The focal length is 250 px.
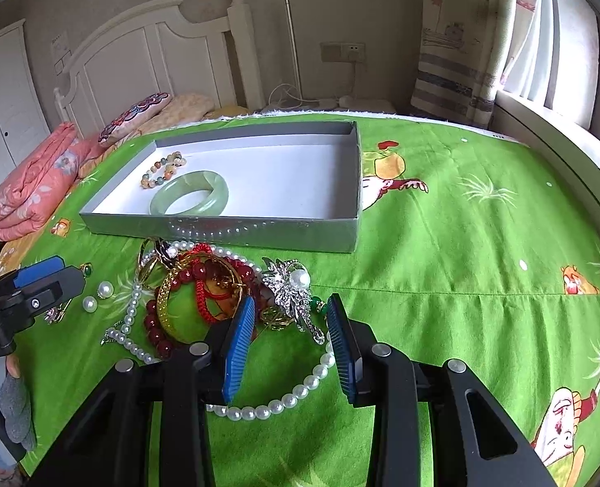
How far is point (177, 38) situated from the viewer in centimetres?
73.3

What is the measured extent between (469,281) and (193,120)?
3.315ft

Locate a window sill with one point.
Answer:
(557, 133)

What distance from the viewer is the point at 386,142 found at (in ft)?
0.929

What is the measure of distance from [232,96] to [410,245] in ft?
3.526

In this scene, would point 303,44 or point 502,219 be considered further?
point 303,44

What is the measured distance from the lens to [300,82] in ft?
2.851

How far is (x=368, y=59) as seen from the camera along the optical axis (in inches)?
30.28

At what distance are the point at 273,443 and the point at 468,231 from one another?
19.8 cm

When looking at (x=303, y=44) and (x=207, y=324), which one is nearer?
(x=207, y=324)

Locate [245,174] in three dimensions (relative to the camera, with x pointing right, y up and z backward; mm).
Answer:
(-57, 72, -255)

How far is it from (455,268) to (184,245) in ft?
0.659

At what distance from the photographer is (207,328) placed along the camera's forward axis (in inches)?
5.59

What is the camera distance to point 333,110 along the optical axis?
0.781 metres

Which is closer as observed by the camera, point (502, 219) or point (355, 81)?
point (502, 219)

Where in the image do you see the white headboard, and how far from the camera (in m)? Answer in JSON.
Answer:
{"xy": [147, 51], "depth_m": 0.769}

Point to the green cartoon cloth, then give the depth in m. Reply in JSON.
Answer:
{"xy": [475, 256], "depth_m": 0.153}

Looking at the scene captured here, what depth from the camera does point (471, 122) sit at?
0.419m

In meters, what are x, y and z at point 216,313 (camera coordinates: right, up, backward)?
(-0.052, -0.044, -0.149)

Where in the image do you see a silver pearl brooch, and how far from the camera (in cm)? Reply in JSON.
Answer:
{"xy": [290, 285], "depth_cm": 13.1}

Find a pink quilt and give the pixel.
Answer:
(32, 187)

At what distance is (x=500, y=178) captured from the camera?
0.219 metres
